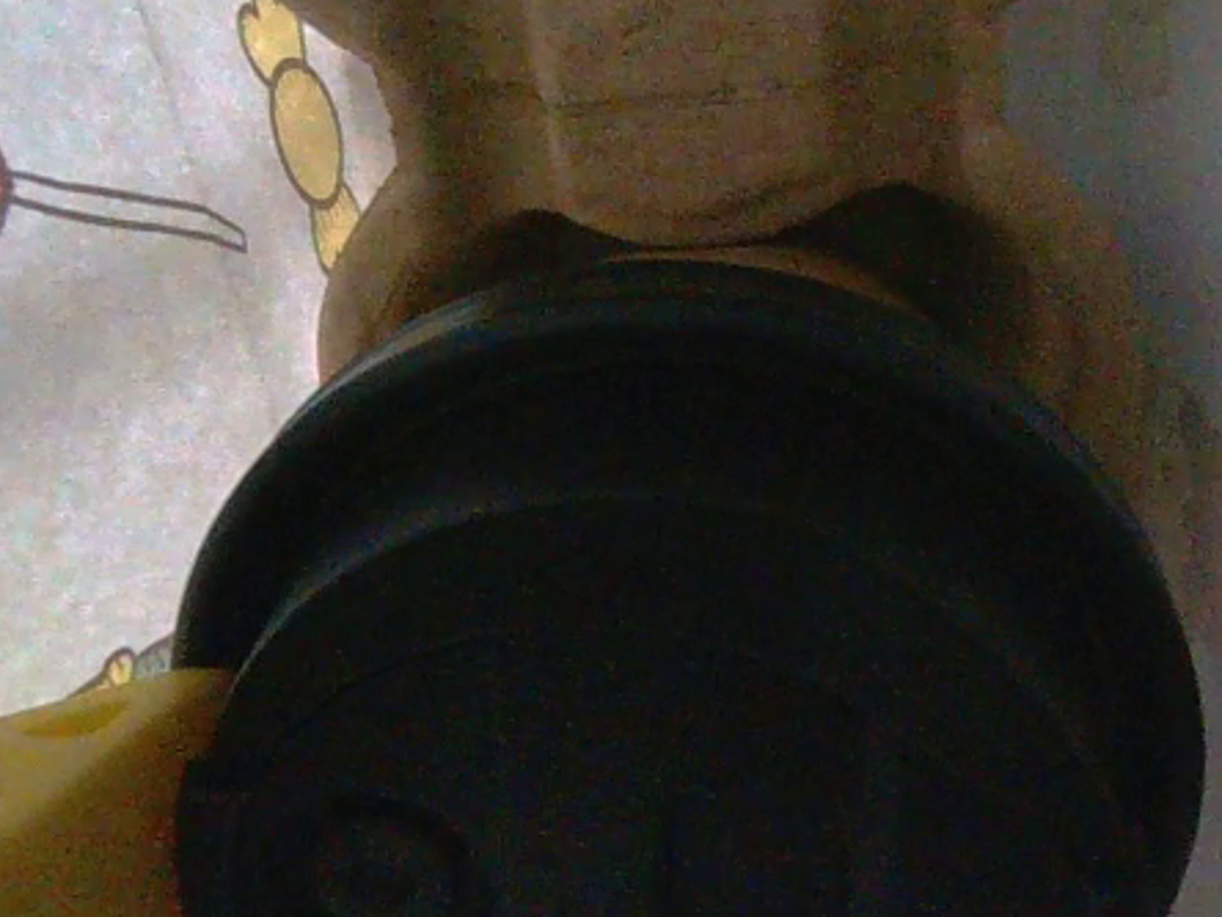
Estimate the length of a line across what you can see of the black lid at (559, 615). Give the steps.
Real span ~ 8.5 cm
Edges: (183, 615), (1173, 615)
Span in pixels = 1173 - 183 = 990 px
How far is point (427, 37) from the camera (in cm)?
11.9
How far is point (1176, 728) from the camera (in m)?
0.092
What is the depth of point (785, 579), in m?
0.074
